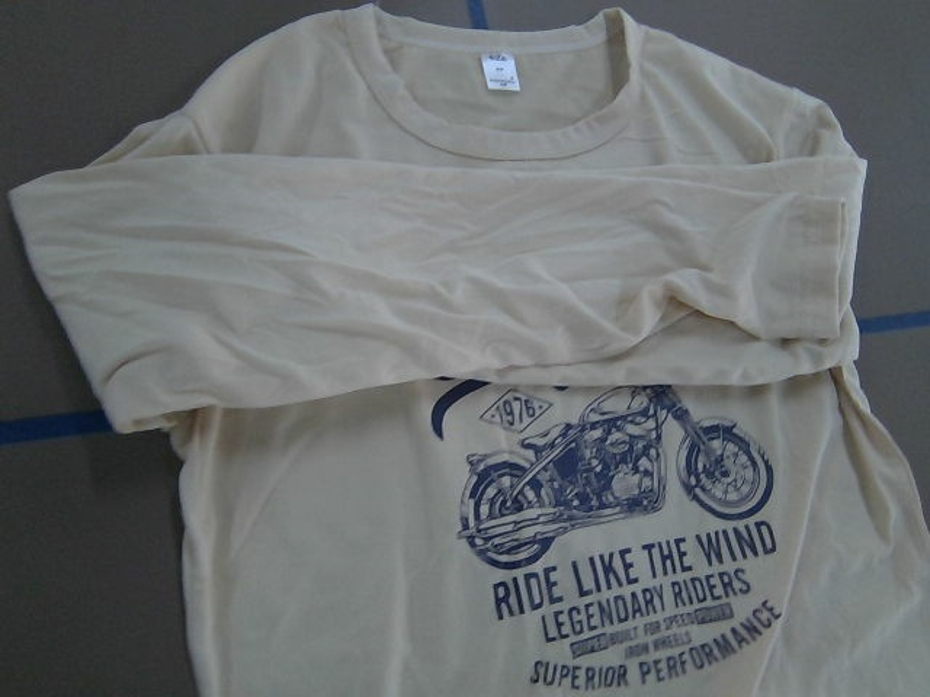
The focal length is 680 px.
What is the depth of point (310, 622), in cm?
28.5
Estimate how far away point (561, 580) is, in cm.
31.7
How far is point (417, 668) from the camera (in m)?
0.288
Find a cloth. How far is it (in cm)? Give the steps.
Location: (409, 298)
Edge pixels: (77, 350), (856, 350)
Apparent size = 856 - 77 = 779 px
True size: about 39.8 cm
Distance = focal length * true size / apparent size = 680 * 39.8 / 779 = 34.7 cm
